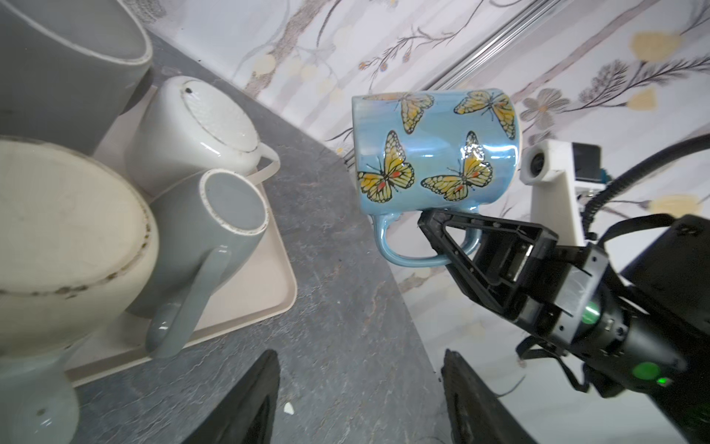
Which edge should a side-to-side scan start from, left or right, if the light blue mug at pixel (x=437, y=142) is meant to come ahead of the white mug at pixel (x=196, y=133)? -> Right
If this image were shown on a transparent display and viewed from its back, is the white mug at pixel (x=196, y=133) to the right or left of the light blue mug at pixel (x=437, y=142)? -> Right
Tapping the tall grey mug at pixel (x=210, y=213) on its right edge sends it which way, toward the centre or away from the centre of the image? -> Away from the centre
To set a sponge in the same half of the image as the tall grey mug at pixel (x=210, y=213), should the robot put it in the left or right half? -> Left
